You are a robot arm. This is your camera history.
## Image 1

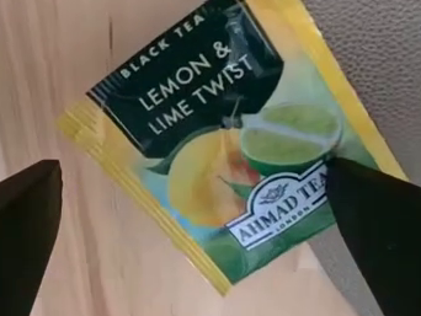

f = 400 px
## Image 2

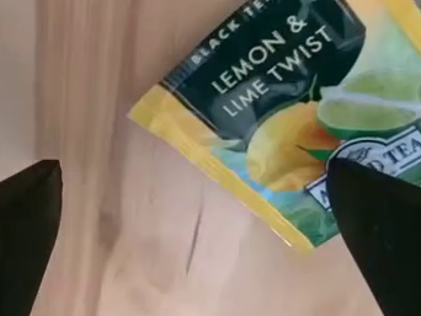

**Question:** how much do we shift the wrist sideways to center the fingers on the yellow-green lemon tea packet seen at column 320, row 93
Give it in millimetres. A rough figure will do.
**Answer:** 27 mm right

